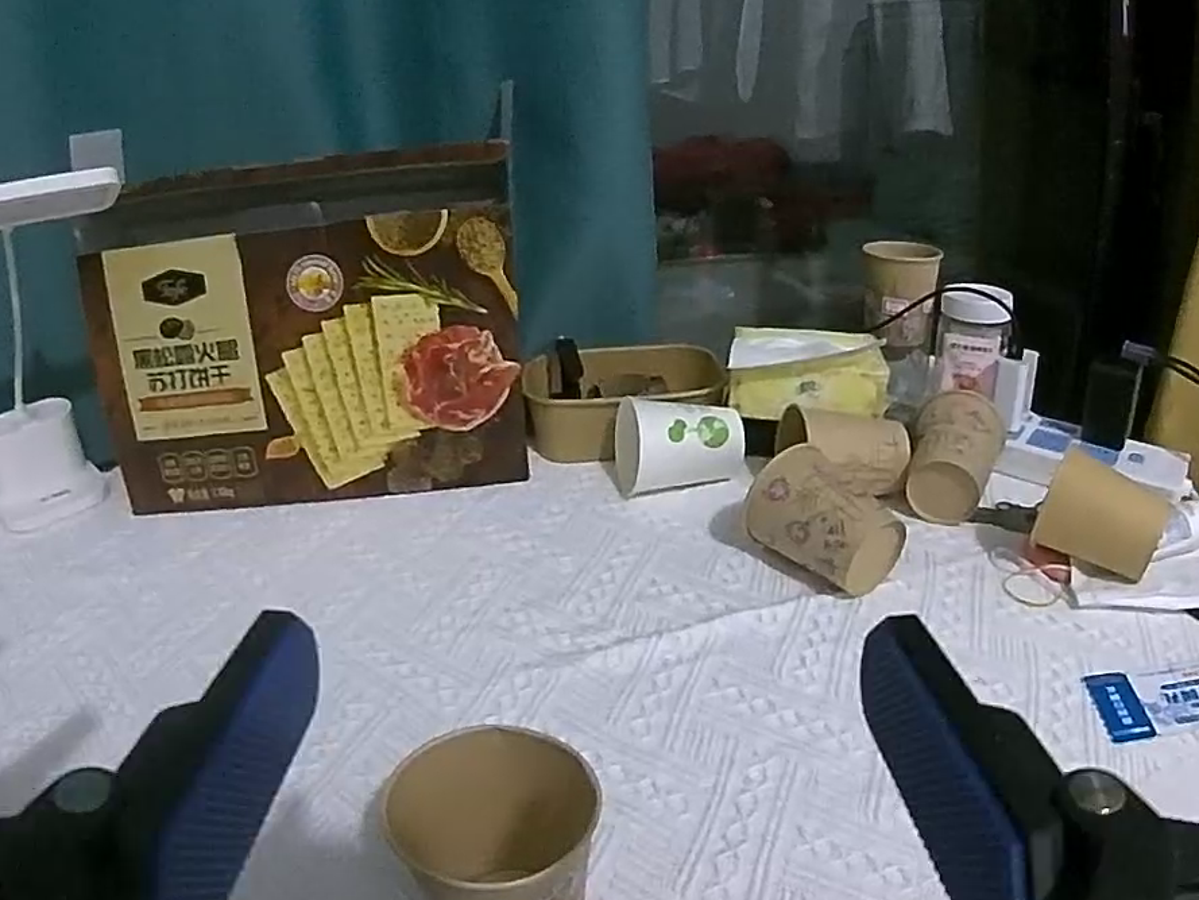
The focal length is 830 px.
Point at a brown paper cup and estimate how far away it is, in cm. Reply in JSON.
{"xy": [495, 846], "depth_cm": 28.5}
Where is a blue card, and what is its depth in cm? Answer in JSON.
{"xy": [1174, 695], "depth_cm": 34.2}
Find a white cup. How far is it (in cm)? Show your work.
Position in the image: (681, 445)
Endpoints: (679, 404), (679, 489)
Size in pixels = 489 - 404 = 85 px
Actual size ~ 6.1 cm
Distance from the camera = focal length * actual size / size in pixels = 830 * 6.1 / 85 = 59.6 cm
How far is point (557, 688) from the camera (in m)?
0.417
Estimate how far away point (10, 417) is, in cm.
58.7
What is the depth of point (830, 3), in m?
1.229
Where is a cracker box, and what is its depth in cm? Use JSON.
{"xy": [317, 344], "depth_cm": 57.3}
